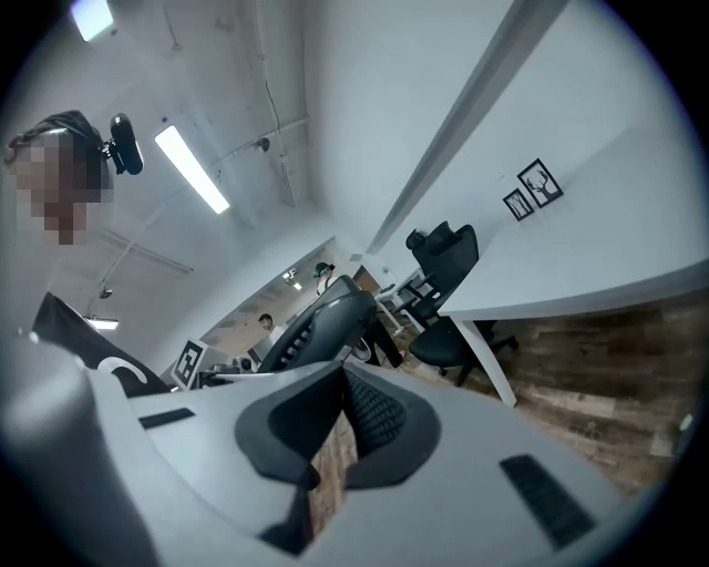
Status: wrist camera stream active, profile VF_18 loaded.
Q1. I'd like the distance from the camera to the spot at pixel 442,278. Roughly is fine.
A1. Around 1.3 m

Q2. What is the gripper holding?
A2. Nothing, it looks empty.

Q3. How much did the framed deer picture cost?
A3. I can't tell its price from the photo.

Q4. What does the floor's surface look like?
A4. The floor has a brown wood-plank pattern.

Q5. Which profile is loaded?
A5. VF_18

